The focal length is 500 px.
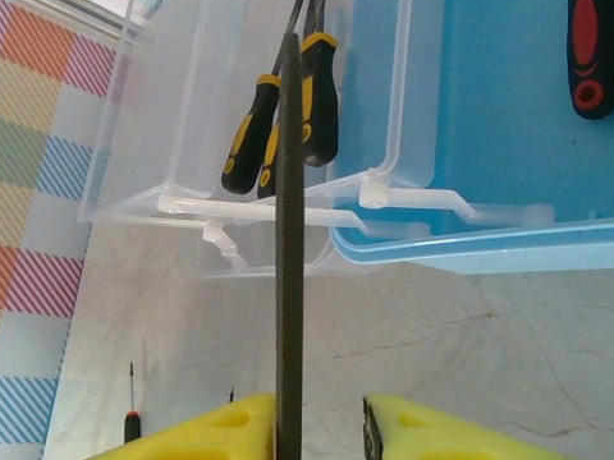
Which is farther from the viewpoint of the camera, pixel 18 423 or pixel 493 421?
pixel 18 423

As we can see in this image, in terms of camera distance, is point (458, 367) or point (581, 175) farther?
point (458, 367)

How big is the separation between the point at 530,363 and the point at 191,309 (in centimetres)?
30.0

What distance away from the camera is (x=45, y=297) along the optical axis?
725 millimetres

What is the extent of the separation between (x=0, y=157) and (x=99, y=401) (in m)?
0.391

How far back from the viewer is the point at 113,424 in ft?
1.645

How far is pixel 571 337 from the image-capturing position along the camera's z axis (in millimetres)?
191

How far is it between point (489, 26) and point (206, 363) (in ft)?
0.997

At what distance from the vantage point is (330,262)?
1.011 feet

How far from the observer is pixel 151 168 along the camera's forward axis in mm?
229

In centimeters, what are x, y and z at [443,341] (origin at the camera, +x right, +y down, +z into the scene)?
(6.4, 5.3, 23.5)

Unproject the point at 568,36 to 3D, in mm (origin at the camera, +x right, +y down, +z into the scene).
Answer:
(108, -80, 203)

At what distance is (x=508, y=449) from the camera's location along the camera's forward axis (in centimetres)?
6.7

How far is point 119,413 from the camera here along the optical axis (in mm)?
496

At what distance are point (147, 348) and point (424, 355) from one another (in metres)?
0.324

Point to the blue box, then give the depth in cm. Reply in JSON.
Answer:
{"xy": [502, 87], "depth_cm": 23.9}

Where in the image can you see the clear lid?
(195, 87)

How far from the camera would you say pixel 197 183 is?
0.202 meters

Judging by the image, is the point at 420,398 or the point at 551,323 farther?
the point at 420,398
